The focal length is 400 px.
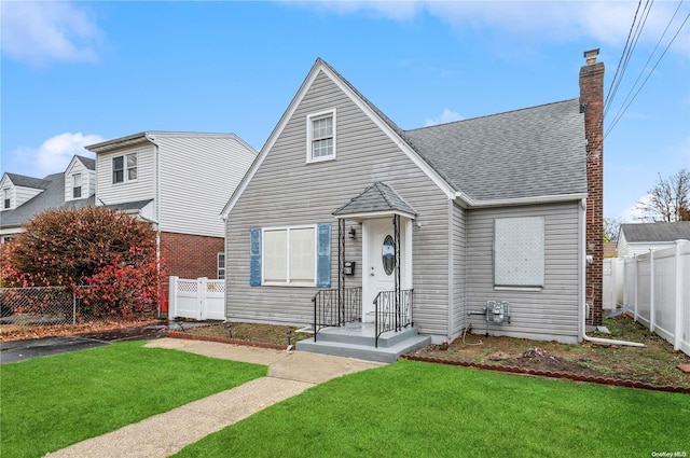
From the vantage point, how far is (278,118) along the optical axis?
11.2 m

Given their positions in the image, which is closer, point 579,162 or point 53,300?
point 579,162

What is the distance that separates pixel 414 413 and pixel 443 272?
4.54 m

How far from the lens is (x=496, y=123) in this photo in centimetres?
1252

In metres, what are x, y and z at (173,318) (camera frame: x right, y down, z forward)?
(-5.71, 2.97, 13.38)

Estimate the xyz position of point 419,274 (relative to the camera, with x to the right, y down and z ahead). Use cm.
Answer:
(167, 101, 898)

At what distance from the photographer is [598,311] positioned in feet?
33.9

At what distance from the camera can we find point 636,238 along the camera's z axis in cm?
3134

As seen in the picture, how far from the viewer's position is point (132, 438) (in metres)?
4.11

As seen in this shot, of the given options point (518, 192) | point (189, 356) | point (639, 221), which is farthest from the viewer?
point (639, 221)

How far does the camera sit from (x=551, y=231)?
8.85 meters

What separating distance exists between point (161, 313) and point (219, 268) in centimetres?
371

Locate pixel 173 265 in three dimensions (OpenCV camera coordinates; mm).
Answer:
(-6884, 1467, 16125)

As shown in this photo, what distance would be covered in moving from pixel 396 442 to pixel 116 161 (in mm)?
17663

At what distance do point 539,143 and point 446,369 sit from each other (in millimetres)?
7077

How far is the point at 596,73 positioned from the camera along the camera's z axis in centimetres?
1158

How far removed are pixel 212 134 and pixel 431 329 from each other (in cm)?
1407

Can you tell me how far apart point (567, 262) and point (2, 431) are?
956 centimetres

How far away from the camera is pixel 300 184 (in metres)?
10.8

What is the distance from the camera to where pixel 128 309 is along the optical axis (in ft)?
43.7

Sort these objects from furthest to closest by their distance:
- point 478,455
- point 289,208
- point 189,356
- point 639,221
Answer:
1. point 639,221
2. point 289,208
3. point 189,356
4. point 478,455

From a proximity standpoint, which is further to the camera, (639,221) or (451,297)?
(639,221)

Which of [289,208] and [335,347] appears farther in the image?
[289,208]
